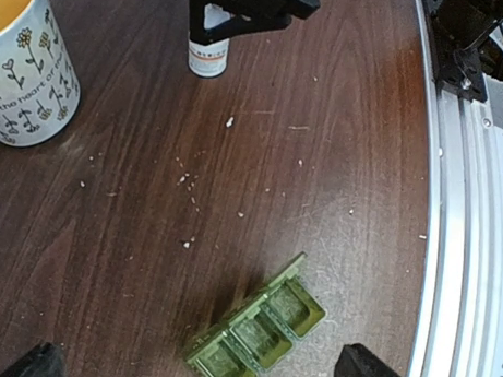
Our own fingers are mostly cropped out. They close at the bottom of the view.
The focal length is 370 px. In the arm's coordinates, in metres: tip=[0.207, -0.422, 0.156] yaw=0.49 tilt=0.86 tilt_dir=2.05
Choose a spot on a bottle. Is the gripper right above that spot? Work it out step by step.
Bottle: pixel (205, 58)
Spot straight below the gripper: (198, 353)
Gap right in the image ≈ 0.005 m
Gap up in the image ≈ 0.217 m
Image right, in the arm's axes = (cos(yaw), sin(yaw)) = (cos(0.49), sin(0.49)) = (0.882, 0.471)
Image up, in the arm's axes = (-sin(yaw), cos(yaw)) = (-0.471, 0.882)
Move = gap right × image right + gap up × image up = 0.005 × (0.882, 0.471) + 0.217 × (-0.471, 0.882) = (-0.098, 0.194) m
Target = tip + move = (0.207, -0.422) + (-0.098, 0.194) = (0.109, -0.228) m
Distance to move = √((-0.098)² + 0.194²) = 0.217 m
Lined up (within 0.02 m)? 0.217 ≥ 0.02, so no
